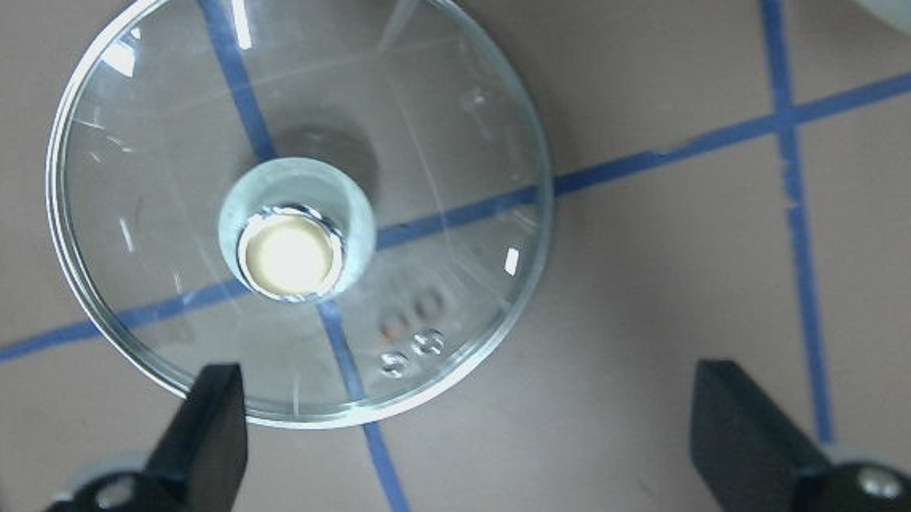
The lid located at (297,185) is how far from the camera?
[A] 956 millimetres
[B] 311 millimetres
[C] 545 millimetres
[B]
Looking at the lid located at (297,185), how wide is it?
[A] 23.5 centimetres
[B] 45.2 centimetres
[A]
